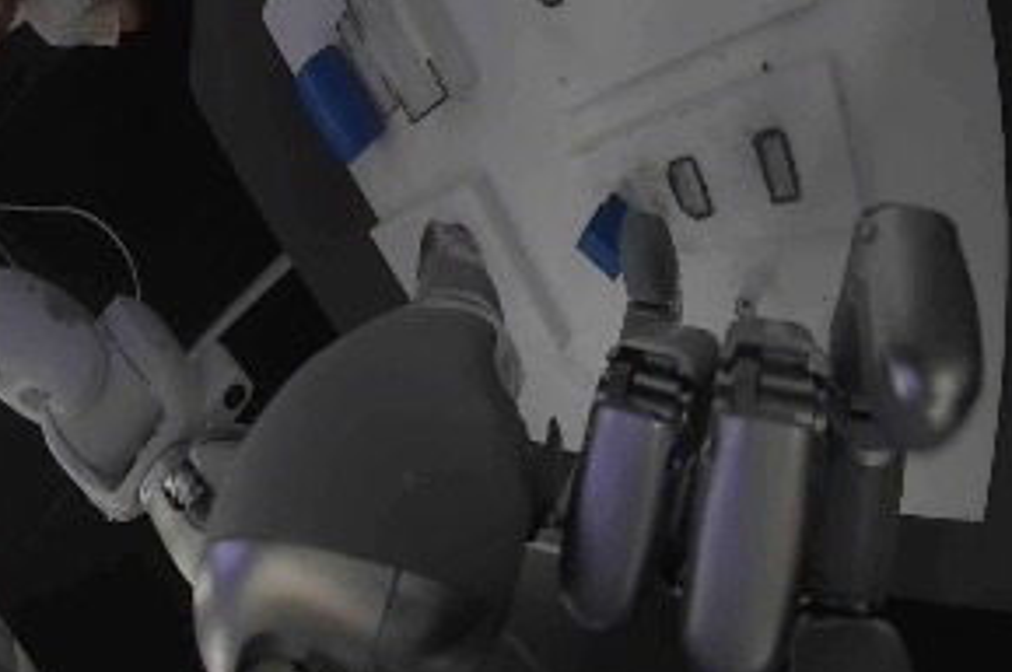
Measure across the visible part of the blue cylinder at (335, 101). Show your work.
True size ≈ 5.3 cm
Endpoints: (311, 60), (363, 147)
Size in pixels = √((363 − 311)² + (147 − 60)²) = 101 px
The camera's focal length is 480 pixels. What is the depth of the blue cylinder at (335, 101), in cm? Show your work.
Distance = focal length × true size / size in pixels = 480 × 5.3 / 101 = 25.2 cm
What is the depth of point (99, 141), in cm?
96.3
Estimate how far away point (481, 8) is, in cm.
19.3
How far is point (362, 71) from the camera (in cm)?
26.0
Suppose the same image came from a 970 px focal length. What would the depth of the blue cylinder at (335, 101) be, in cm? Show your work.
Distance = focal length × true size / size in pixels = 970 × 5.3 / 101 = 50.9 cm
